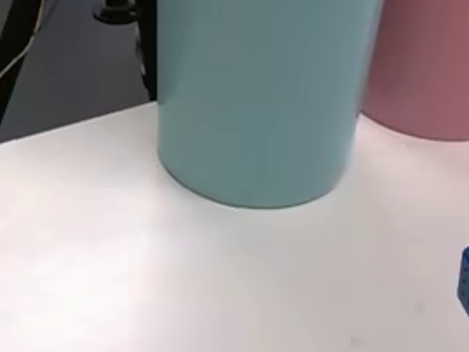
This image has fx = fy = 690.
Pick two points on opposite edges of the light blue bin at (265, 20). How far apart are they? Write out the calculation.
Physical span ≈ 14.1 cm
Endpoints: (159, 20), (377, 20)
Apparent span = 377 - 159 = 218 px
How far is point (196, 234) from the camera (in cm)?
45.3
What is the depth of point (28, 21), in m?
0.854
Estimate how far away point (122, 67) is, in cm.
230.6
